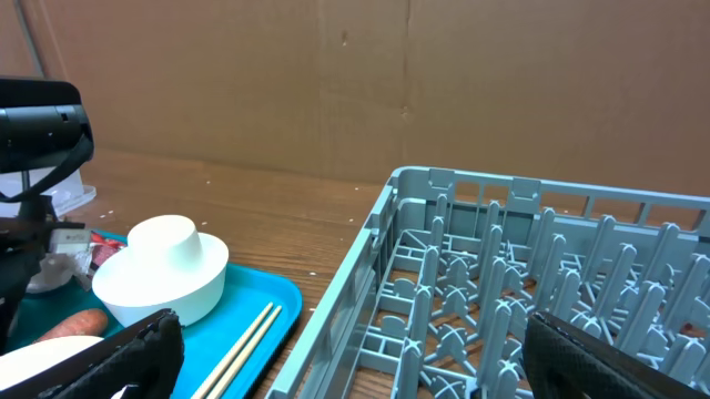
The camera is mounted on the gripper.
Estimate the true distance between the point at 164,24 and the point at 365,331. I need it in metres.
0.658 metres
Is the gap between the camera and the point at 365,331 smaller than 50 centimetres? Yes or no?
Yes
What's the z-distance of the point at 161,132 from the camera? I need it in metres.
0.761 metres
